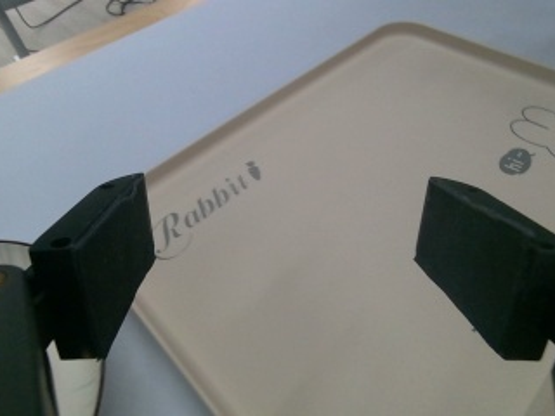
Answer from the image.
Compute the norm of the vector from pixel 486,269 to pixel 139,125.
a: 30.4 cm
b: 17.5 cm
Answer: a
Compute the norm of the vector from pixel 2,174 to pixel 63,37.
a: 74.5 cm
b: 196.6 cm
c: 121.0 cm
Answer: b
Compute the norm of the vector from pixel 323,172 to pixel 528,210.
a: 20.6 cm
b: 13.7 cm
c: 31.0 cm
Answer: b
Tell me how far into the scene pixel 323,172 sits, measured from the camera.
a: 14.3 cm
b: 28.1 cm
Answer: b
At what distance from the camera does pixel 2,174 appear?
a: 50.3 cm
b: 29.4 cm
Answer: b
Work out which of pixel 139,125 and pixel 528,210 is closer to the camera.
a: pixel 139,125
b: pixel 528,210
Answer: b
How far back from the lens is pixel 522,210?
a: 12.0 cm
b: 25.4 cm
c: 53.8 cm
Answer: b
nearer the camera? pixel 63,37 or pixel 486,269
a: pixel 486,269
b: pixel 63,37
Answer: a
